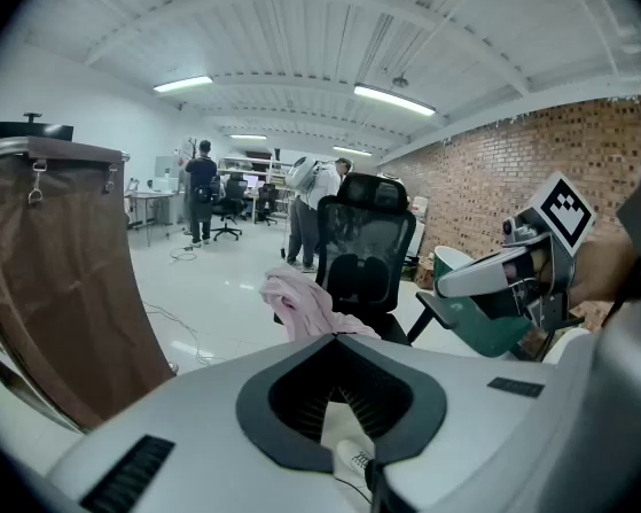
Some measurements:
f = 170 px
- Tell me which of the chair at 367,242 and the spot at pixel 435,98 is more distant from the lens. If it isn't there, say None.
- The spot at pixel 435,98
